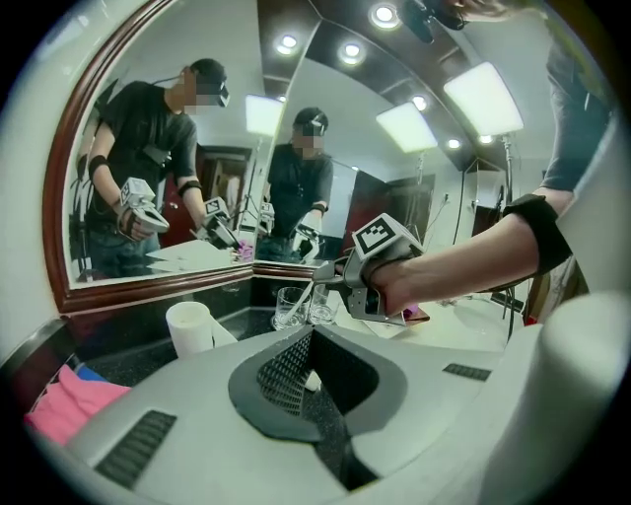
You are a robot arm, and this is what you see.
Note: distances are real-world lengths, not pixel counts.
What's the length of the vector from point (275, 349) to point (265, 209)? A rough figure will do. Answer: 331 millimetres.
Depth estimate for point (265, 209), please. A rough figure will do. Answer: 348 millimetres.
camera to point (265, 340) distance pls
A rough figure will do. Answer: 80 millimetres.
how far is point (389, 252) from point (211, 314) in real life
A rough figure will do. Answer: 374 millimetres.
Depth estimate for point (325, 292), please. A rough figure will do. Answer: 421 millimetres.
